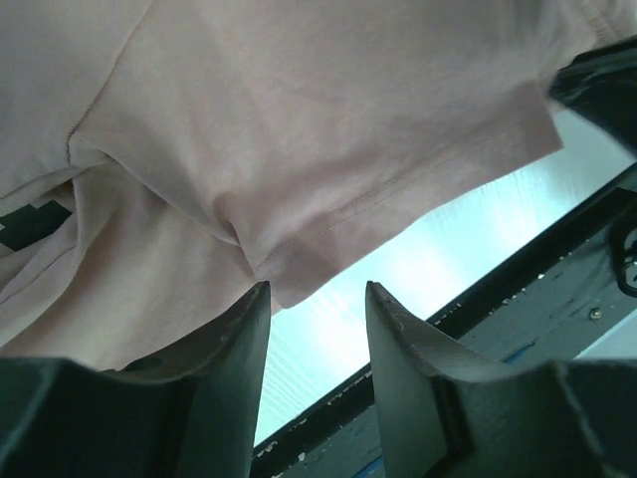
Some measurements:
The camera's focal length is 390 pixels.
The surface at (x=147, y=361) — depth, in cm?
Answer: Approximately 7.3 cm.
Find the distance between the surface at (x=399, y=97) and the camera. Use cm.
Answer: Approximately 17.5 cm.
What distance is the surface at (x=139, y=183) from the camera at, in cm?
Answer: Approximately 15.2 cm.
Camera-to-surface at (x=206, y=448) range, in cm?
Answer: Approximately 6.9 cm.
How far is the surface at (x=105, y=18) from me, looking through this camera, in cm?
Answer: Approximately 12.5 cm.
